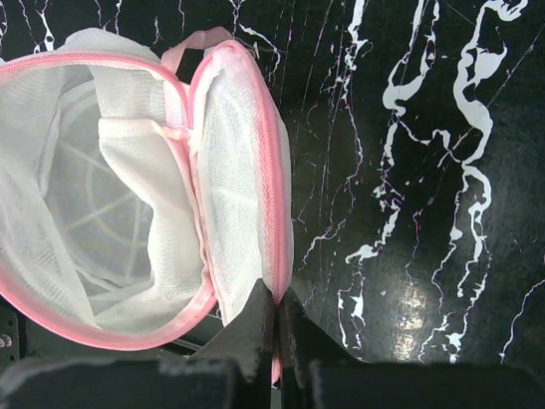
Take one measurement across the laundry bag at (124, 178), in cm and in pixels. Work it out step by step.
Real size ≈ 16.4 cm
Endpoints: (124, 38), (126, 349)
Size in the image = √((126 − 124)² + (349 − 38)²) = 311 px
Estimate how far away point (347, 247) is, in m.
0.266
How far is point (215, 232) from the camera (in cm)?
22.0
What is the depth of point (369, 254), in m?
0.262
